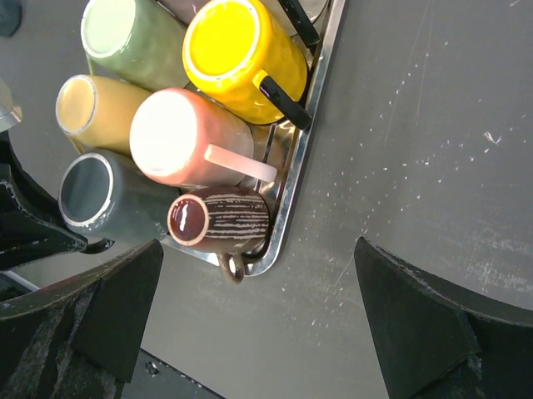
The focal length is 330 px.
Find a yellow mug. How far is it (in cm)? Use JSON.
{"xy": [241, 58], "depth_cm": 24.6}
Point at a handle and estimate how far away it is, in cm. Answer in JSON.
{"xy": [215, 154], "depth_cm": 26.9}
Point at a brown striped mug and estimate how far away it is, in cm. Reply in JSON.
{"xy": [222, 220], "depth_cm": 26.4}
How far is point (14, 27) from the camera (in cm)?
50.7
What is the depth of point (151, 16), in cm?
30.0
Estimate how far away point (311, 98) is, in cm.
30.4
